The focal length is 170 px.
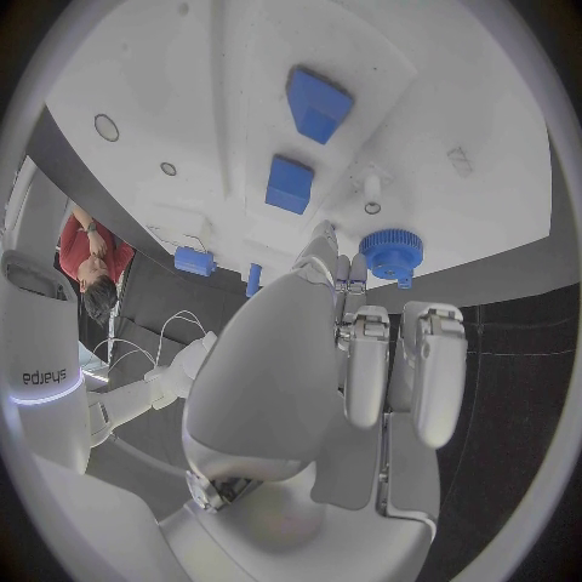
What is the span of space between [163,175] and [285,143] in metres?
0.094

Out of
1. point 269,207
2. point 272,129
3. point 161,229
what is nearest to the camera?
point 272,129

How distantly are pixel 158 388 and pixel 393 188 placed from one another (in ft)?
2.102

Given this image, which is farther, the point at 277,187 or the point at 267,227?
the point at 267,227

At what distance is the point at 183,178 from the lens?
3.56 inches

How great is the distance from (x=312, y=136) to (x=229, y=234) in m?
0.162

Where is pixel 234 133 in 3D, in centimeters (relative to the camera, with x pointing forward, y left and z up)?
(7.0, 3.2, 6.8)

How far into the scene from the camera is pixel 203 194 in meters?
0.106

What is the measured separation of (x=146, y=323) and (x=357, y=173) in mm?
1461

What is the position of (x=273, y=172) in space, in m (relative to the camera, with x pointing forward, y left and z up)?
(0.073, 0.010, 0.047)

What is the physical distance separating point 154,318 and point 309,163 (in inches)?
55.19

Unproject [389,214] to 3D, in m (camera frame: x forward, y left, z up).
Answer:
(0.104, -0.070, 0.046)

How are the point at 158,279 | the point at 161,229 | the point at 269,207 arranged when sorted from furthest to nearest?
the point at 158,279 → the point at 161,229 → the point at 269,207

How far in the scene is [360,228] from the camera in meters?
0.130

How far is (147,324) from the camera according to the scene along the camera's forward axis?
3.117 ft

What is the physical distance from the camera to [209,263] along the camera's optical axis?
0.250 m

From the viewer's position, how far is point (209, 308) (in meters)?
1.131

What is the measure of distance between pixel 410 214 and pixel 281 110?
0.100 metres

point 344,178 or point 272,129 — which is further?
point 344,178

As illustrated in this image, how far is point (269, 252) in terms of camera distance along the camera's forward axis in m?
0.195

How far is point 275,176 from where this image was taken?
0.073 meters

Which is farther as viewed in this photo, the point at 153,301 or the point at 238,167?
the point at 153,301

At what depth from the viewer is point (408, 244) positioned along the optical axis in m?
0.112
